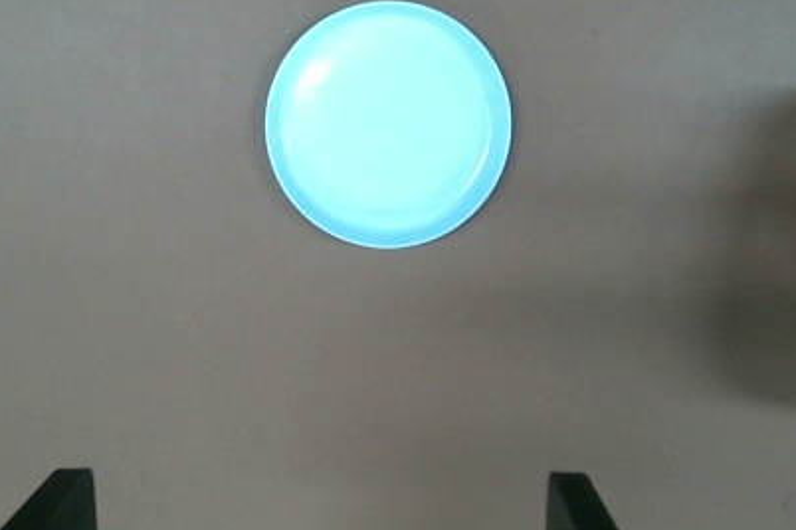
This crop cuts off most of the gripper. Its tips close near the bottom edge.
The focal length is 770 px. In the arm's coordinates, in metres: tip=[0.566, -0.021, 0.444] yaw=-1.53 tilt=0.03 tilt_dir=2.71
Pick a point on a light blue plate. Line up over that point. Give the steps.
Light blue plate: at (387, 109)
Spot straight below the gripper: (364, 240)
Error right in the image ≈ 0.019 m
Error up in the image ≈ 0.099 m
Image right, in the arm's axes = (cos(yaw), sin(yaw)) = (cos(-1.53), sin(-1.53)) = (0.041, -0.999)
Image up, in the arm's axes = (-sin(yaw), cos(yaw)) = (0.999, 0.041)
Move = error right · image right + error up · image up = 0.019 · (0.041, -0.999) + 0.099 · (0.999, 0.041) = (0.100, -0.015) m
New position = tip + move = (0.566, -0.021) + (0.100, -0.015) = (0.666, -0.036) m
Distance to move = √(0.100² + (-0.015)²) = 0.101 m
Lined up before the move (within 0.02 m)? 0.101 ≥ 0.02, so no
